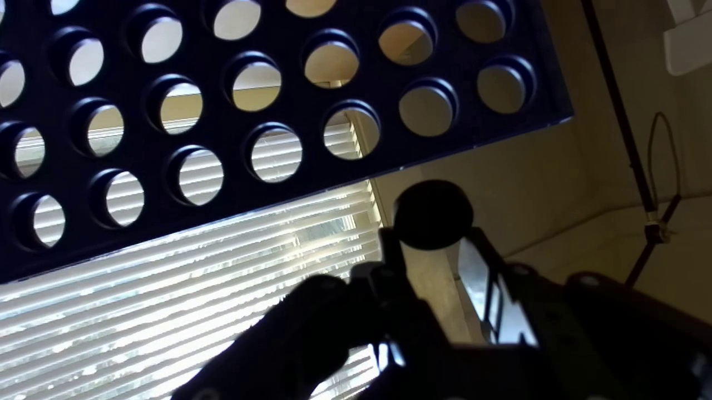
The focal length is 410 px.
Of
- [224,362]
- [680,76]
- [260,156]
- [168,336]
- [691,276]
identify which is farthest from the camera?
[691,276]

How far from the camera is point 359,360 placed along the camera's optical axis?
773 millimetres

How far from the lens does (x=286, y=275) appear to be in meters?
0.721

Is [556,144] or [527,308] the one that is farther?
[556,144]

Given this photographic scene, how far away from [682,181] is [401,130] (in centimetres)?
105.2

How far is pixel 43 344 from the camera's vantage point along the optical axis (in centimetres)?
55.8

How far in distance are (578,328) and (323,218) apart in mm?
682

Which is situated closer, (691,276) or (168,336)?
(168,336)

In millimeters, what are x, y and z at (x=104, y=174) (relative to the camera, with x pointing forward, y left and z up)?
(177, 110, 12)

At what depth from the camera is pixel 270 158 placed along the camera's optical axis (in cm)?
73.3

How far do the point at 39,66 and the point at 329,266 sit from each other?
2.021 ft

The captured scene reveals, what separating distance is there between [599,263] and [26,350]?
1.199m

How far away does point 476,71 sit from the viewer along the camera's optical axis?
0.585 ft

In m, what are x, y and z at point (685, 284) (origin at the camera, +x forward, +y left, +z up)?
(1.003, -0.801, -0.201)

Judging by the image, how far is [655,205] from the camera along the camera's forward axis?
0.867 metres

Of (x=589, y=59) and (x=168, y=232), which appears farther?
(x=589, y=59)

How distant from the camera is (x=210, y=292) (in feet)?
2.174

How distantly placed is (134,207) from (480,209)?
67.8 centimetres

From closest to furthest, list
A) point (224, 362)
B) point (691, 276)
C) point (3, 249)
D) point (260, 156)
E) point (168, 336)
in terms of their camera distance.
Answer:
point (224, 362) → point (3, 249) → point (168, 336) → point (260, 156) → point (691, 276)

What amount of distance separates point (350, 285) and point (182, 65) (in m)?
0.123

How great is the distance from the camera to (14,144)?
185mm

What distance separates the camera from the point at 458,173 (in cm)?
88.9

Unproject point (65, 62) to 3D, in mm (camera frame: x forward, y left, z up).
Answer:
(182, 131, 63)
